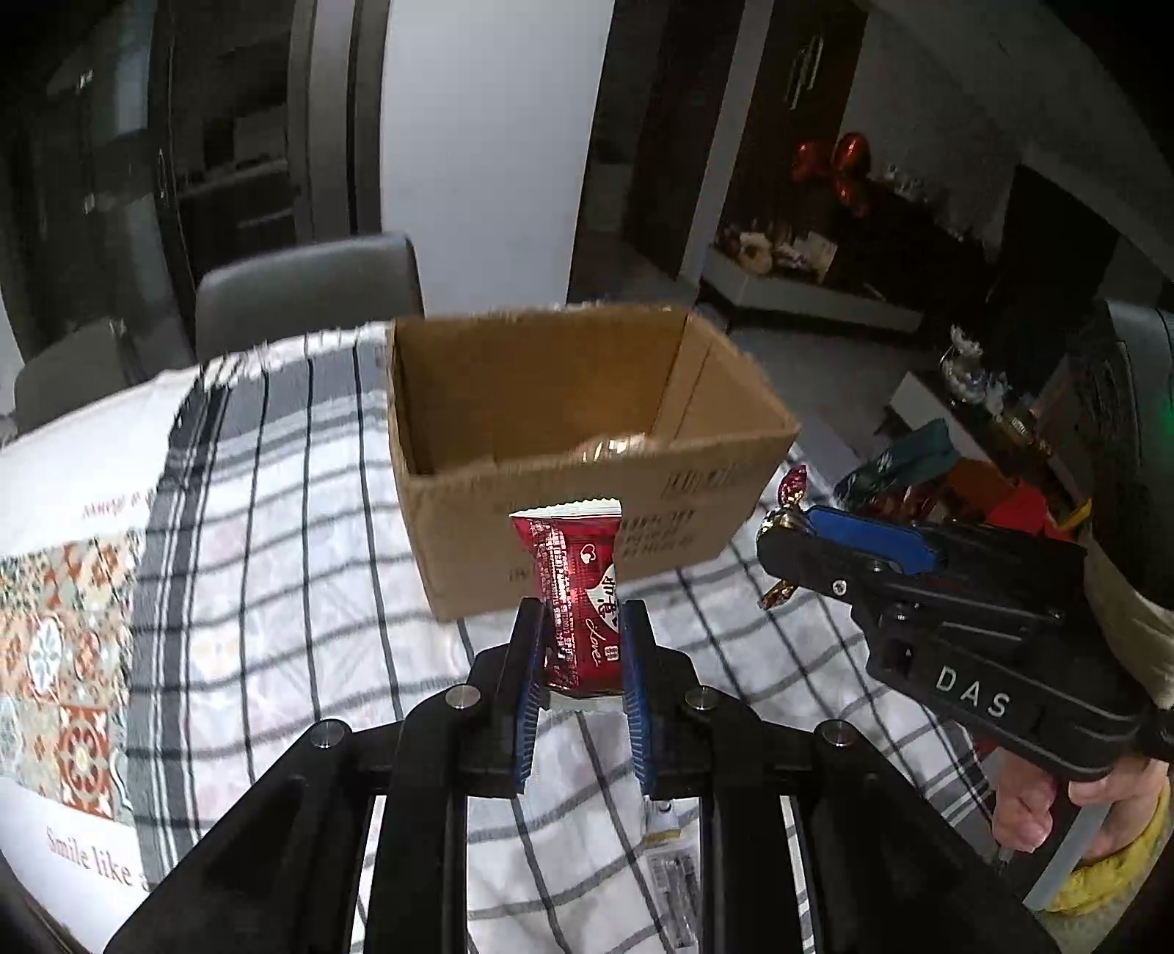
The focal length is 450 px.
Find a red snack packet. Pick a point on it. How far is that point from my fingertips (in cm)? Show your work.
Where the fingertips would meet: pixel (580, 616), depth ≈ 13.1 cm
Red snack packet: pixel (576, 587), depth ≈ 11.9 cm
Ahead = object depth - fingertip depth = 11.9 - 13.1 = -1.2 cm
Right of the fingertips ≈ -0.1 cm
Down from the fingertips ≈ -1.1 cm
Distance = sqrt(ahead^2 + right^2 + down^2) = sqrt((-1.2)^2 + (-0.1)^2 + (-1.1)^2) = 1.6 cm
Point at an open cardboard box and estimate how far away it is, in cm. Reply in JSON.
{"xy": [587, 470], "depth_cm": 20.9}
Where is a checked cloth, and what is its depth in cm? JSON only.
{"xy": [293, 514], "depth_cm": 33.4}
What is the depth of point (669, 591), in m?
0.340
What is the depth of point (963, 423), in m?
1.351
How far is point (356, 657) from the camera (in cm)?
26.9
